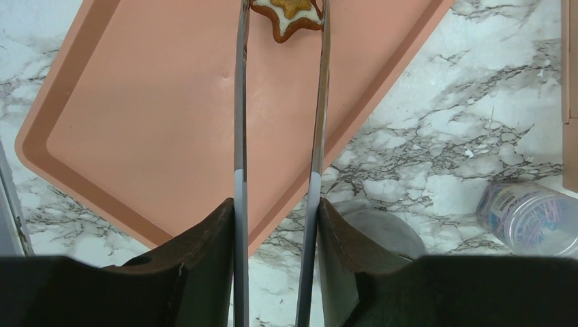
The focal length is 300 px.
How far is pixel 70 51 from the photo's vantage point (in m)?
0.236

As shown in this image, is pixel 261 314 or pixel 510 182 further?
pixel 261 314

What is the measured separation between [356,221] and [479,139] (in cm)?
13.6

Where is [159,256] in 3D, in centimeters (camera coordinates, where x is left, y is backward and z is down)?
(3.5, -7.7, 2.4)

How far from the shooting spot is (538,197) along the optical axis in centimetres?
22.6

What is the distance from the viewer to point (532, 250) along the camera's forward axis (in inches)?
9.36

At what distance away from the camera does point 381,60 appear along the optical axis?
0.243m

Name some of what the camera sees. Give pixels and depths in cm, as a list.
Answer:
- star cookie (286, 13): 18.3 cm

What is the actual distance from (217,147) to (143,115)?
0.073 m

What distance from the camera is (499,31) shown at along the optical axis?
24.5 centimetres

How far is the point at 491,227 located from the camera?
262 mm

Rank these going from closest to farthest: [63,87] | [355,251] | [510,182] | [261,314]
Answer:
[355,251] → [63,87] → [510,182] → [261,314]

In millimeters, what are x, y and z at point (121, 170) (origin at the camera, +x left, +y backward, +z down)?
(163, -281, 4)

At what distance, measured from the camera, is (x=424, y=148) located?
0.890 ft

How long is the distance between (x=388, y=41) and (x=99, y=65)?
0.249 meters

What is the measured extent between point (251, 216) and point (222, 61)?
14.2cm

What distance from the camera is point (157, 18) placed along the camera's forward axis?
245 mm

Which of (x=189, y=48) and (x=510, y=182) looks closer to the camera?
(x=189, y=48)
